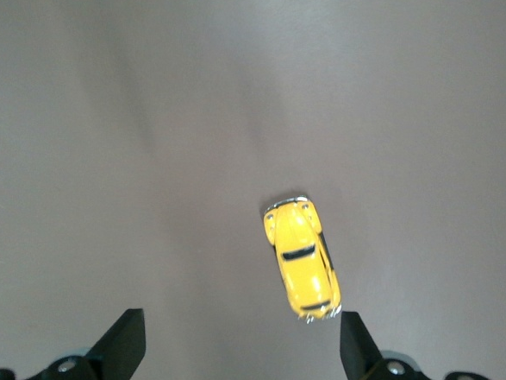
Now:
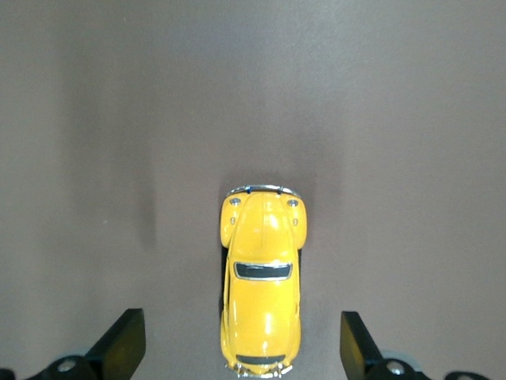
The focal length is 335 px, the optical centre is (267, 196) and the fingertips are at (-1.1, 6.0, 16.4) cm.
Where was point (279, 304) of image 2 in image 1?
[316, 270]
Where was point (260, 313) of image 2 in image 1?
[306, 279]
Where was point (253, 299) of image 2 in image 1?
[299, 272]
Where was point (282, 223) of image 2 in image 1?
[301, 220]
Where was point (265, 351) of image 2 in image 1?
[318, 300]
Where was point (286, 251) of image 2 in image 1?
[309, 237]
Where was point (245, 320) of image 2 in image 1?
[299, 286]
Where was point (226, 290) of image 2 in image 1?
[281, 271]
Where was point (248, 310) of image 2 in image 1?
[298, 279]
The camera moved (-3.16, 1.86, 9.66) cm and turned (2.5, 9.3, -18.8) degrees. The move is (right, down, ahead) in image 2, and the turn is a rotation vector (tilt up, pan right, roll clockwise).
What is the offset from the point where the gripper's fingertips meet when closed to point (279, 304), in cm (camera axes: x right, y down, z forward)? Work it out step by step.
In image 1: (316, 270)
Lens distortion: small
Without the rotation = (316, 270) rotated by (-2.5, -9.3, 18.8) degrees = (234, 288)
Parallax in x = 234 - 279 = -45 px
Pixels from centre = 234 - 267 = -33 px
Depth = (focal length * move right - pixels from centre * move ahead) / parallax = (335 * (-3.16) - (-33) * 9.66) / (-45) = (-1058.6 - (-318.78)) / (-45) = -739.82 / (-45) = 16.4 cm
Right of the camera = (x - centre x) * depth / focal length = (279 - 267) * 16.4 / 335 = 0.6 cm
Down from the camera = (y - centre y) * depth / focal length = (304 - 196) * 16.4 / 335 = 5.3 cm
Offset = (right, down, depth) - fingertips = (0.6, 5.3, 16.4) - (-1.1, 6.0, 16.4) = (1.7, -0.7, 0.0) cm
Between the fingers? yes
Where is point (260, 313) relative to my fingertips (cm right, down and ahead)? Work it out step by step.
In image 1: (306, 279)
Lens distortion: small
Without the rotation = (306, 279) rotated by (-2.5, -9.3, 18.8) degrees = (221, 294)
Parallax in x = 221 - 260 = -39 px
Pixels from centre = 221 - 267 = -46 px
Depth = (focal length * move right - pixels from centre * move ahead) / parallax = (335 * (-3.16) - (-46) * 9.66) / (-39) = (-1058.6 - (-444.36)) / (-39) = -614.24 / (-39) = 15.7 cm
Right of the camera = (x - centre x) * depth / focal length = (260 - 267) * 15.7 / 335 = -0.3 cm
Down from the camera = (y - centre y) * depth / focal length = (313 - 196) * 15.7 / 335 = 5.5 cm
Offset = (right, down, depth) - fingertips = (-0.3, 5.5, 15.7) - (-1.1, 6.0, 16.4) = (0.8, -0.5, -0.7) cm
Between the fingers? yes
